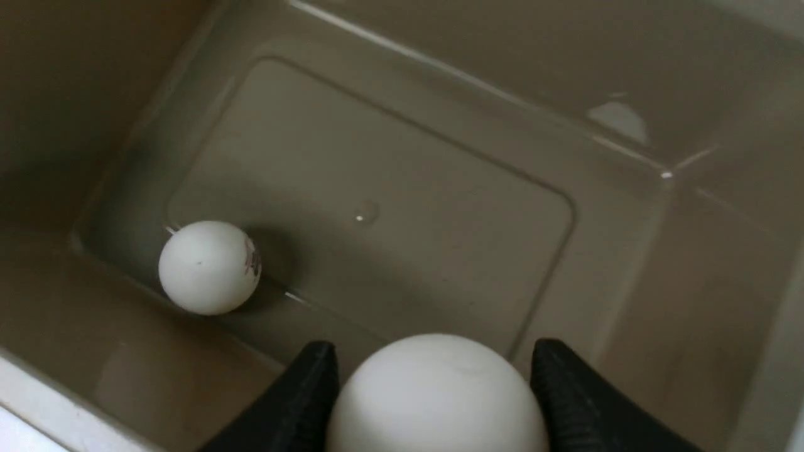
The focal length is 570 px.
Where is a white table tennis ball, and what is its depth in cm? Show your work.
Location: (210, 269)
Edge pixels: (188, 224), (229, 310)
Apparent size = √((229 - 188)² + (310 - 224)²) = 95 px
Physical size ≈ 4.0 cm
Depth = focal length · physical size / apparent size = 570 · 4.0 / 95 = 24.0 cm
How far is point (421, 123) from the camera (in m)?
0.272
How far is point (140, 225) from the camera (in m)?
0.268
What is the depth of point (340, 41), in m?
0.282
